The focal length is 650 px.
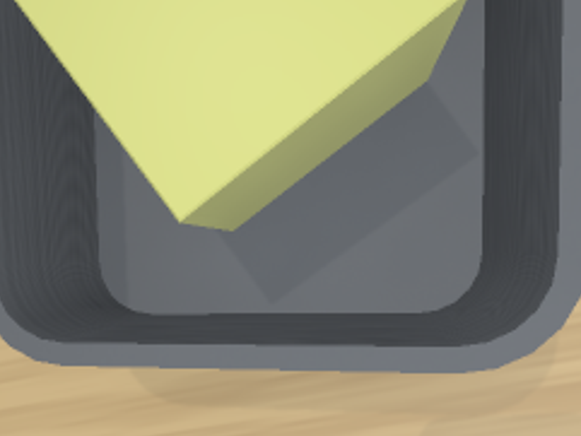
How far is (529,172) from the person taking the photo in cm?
11.3

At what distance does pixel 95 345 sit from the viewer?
101 mm

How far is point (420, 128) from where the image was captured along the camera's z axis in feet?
0.492

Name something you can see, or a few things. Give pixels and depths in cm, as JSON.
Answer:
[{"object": "bin", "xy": [343, 227], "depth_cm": 15.0}, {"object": "cube", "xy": [237, 20], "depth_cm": 10.1}]

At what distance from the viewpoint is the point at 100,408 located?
0.155 metres
